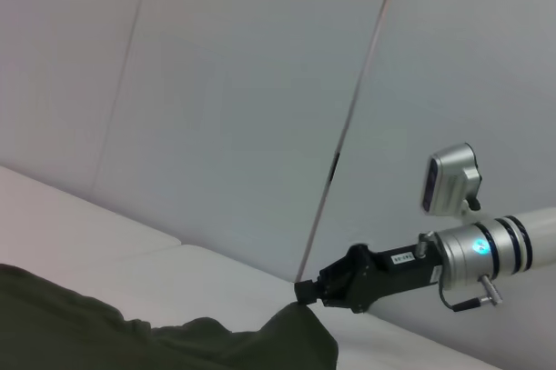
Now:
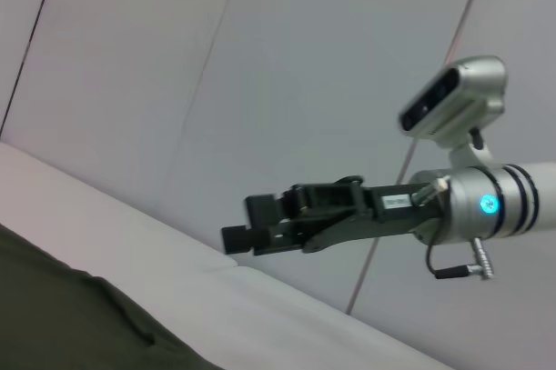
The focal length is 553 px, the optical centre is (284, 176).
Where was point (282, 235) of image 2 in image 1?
moved
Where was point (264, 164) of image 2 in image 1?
[201, 138]
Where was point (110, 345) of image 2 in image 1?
[40, 342]
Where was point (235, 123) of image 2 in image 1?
[168, 97]
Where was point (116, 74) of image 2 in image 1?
[35, 52]
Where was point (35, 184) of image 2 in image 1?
out of view
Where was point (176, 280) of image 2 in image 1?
[115, 266]
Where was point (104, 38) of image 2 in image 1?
[19, 14]
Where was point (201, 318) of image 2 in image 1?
[142, 303]
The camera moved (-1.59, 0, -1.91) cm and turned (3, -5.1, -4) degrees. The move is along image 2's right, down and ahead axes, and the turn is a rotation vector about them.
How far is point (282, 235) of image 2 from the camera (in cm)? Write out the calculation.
Same point in image 1: it moved, so can't triangulate
Depth ≈ 43.8 cm
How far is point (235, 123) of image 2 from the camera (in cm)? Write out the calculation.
Same point in image 1: (168, 97)
Lens distortion: small
With the camera's turn undone = (168, 97) rotated by (-3, 5.1, 4) degrees = (224, 121)
Shift in x = 224 - 235 = -11 px
Pixels from centre = 224 - 284 = -60 px
Depth = (focal length · move right - pixels from centre · move ahead) / shift = (553 · (-1.59) - (-60) · (-1.91)) / (-11) = (-879.27 - 114.6) / (-11) = -993.87 / (-11) = 90.4 cm
